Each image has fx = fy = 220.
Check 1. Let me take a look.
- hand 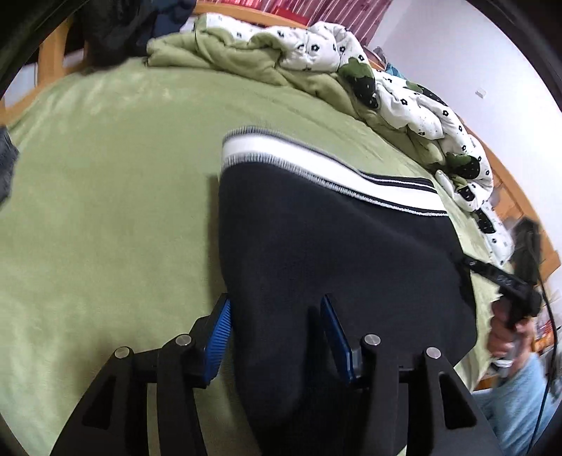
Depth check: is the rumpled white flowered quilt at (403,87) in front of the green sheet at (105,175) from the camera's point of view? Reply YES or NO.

NO.

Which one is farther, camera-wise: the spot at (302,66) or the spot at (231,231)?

I think the spot at (302,66).

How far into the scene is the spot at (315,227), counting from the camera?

It's roughly 16.1 cm from the lens.

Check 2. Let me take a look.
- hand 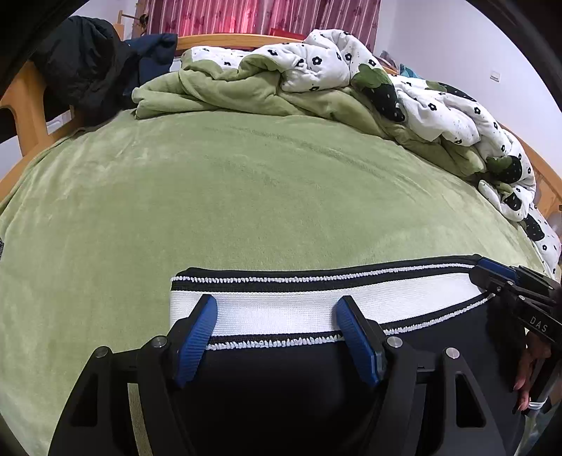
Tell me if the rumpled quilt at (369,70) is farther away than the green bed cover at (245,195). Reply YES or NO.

YES.

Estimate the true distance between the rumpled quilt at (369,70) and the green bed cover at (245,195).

Approximately 55.1 cm.

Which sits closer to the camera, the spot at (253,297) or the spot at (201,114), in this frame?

The spot at (253,297), by the look of it.

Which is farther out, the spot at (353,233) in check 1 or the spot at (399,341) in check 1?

I think the spot at (353,233) in check 1.

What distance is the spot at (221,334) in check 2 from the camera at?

Its depth is about 9.7 cm.

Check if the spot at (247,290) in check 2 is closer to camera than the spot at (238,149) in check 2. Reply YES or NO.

YES.

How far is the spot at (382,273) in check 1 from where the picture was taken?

It's 16.8 cm away.

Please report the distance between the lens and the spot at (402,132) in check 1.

Depth: 62.5 cm.

